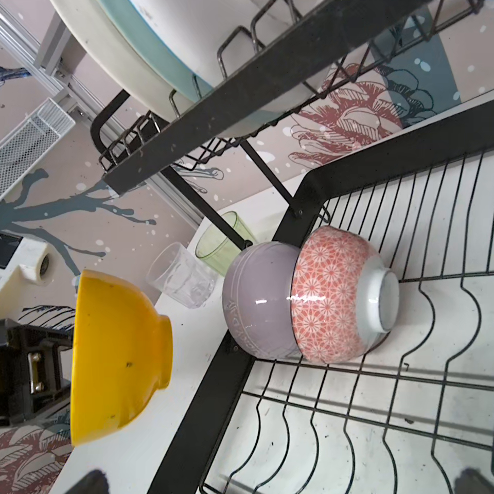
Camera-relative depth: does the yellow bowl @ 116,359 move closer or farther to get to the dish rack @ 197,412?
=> Farther.
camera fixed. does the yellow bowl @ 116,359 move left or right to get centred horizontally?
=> Right.
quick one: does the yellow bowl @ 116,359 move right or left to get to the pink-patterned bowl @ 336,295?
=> Right.
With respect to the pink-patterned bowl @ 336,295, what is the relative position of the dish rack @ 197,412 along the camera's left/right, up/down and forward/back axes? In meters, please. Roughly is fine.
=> 0.12 m left, 0.11 m down and 0.09 m forward.
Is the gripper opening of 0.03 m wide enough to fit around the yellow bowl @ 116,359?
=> No.
